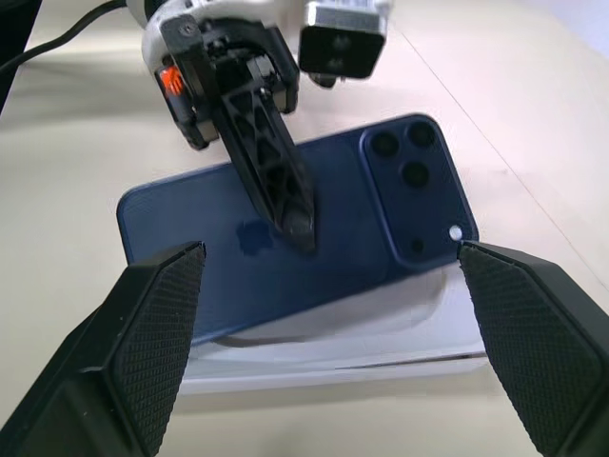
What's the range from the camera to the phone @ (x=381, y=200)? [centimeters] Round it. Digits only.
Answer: 17
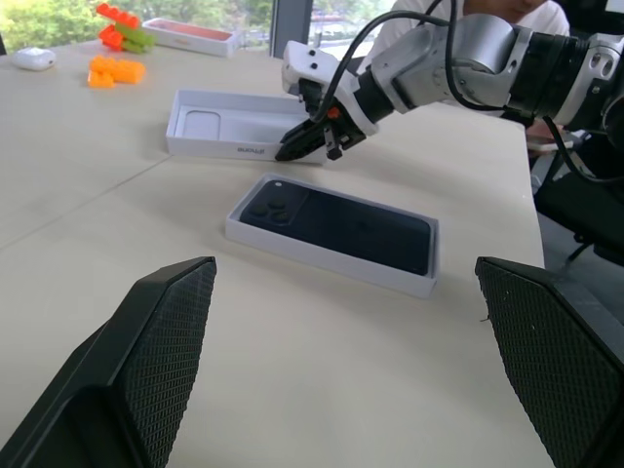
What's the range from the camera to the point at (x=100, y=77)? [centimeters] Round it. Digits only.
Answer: 52
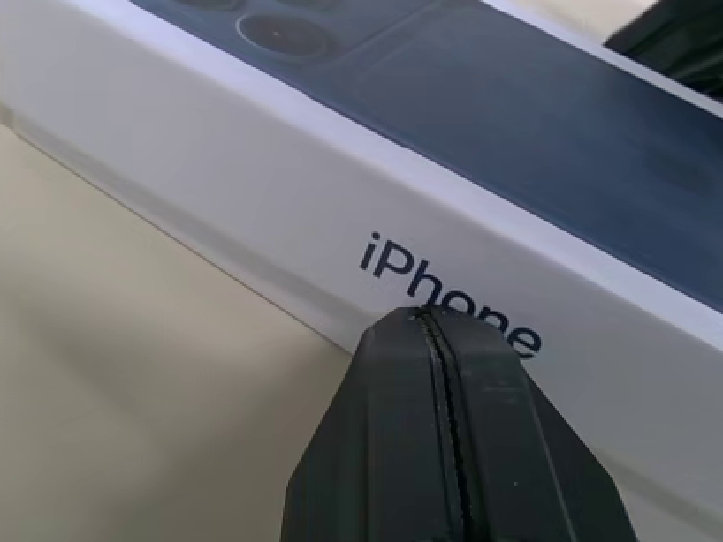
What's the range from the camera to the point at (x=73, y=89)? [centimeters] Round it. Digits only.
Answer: 11
